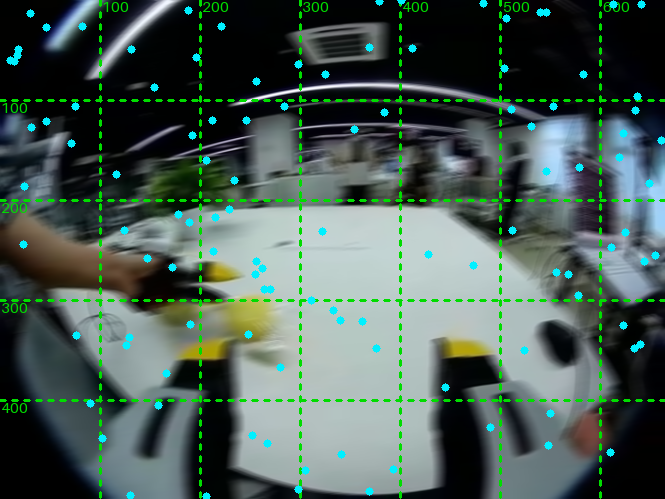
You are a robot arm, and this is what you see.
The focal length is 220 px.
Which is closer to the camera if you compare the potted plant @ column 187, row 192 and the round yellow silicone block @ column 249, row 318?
The round yellow silicone block
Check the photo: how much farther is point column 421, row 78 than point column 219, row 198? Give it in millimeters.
Approx. 2010 mm
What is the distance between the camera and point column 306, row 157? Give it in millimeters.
Approx. 5295 mm
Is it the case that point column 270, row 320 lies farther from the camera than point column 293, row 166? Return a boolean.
False
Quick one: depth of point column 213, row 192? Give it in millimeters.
Approx. 763 mm
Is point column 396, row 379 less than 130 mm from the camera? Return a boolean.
False
